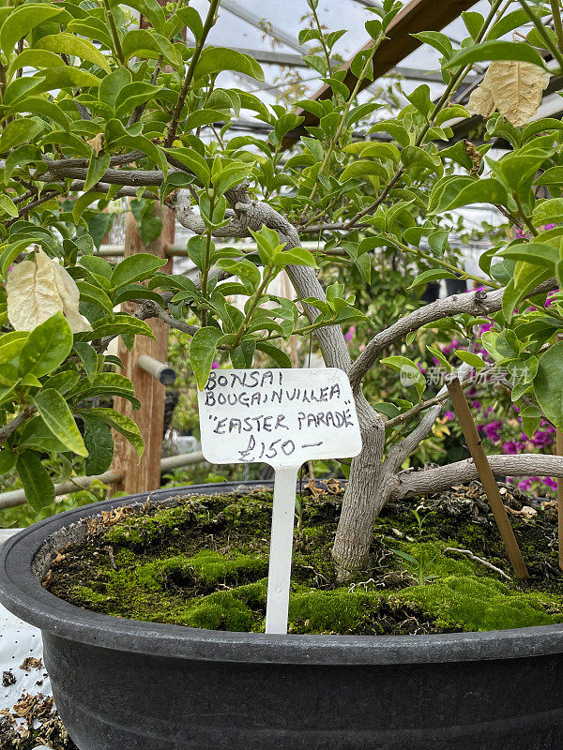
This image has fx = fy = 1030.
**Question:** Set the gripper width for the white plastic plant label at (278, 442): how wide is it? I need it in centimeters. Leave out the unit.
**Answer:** 11.4

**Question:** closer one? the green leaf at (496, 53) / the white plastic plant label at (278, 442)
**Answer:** green leaf

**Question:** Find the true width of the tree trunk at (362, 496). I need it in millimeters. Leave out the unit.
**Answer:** 36

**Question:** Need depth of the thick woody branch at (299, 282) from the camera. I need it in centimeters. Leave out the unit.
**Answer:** 89.4

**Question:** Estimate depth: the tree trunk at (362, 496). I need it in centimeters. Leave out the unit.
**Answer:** 88.9

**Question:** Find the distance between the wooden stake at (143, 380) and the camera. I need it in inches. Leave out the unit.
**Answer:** 56.3

